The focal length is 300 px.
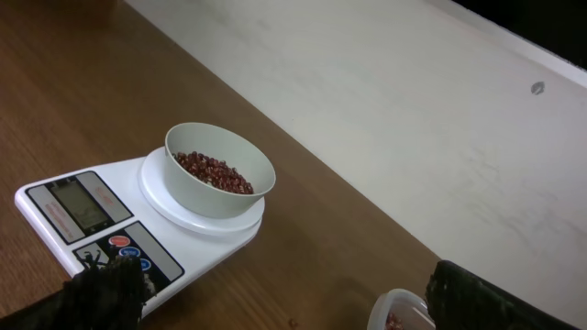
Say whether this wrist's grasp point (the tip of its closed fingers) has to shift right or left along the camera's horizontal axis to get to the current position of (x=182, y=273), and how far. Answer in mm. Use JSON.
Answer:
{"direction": "left", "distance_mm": 92}

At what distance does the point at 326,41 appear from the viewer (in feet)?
2.067

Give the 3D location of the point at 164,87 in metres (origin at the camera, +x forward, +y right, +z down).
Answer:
(0.568, -0.242, -0.147)

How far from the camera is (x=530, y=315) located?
0.198 ft

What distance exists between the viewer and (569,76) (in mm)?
452

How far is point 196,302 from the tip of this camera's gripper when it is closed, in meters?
0.207

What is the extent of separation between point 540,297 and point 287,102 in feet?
2.016

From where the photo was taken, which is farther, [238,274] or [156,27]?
[156,27]

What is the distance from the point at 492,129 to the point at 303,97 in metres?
0.374

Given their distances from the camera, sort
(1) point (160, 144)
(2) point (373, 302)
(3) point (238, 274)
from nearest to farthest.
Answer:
(3) point (238, 274) → (2) point (373, 302) → (1) point (160, 144)

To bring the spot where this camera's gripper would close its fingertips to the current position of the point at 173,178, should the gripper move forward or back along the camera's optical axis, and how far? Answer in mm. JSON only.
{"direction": "forward", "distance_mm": 179}

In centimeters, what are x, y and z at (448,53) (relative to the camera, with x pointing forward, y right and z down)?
(52.6, 28.0, -19.7)

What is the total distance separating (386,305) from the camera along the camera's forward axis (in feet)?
0.895

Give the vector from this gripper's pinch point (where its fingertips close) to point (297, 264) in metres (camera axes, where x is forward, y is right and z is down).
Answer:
(0.272, 0.008, 0.089)

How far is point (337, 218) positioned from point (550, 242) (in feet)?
1.192

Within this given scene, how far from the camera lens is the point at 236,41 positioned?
2.427 ft

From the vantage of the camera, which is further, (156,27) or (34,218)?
(156,27)

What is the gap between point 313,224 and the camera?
17.88 inches

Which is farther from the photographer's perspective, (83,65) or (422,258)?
(422,258)

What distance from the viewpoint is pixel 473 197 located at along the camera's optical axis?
1.787 feet

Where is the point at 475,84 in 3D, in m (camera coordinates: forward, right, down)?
(0.514, 0.321, -0.138)

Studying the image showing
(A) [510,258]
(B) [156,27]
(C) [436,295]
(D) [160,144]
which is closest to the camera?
(C) [436,295]

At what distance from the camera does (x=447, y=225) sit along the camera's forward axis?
1.886 feet

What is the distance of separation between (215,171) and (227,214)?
70mm

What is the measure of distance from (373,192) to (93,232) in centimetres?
51.8

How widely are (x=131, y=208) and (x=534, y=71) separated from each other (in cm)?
60.4

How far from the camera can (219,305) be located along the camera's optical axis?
271 mm
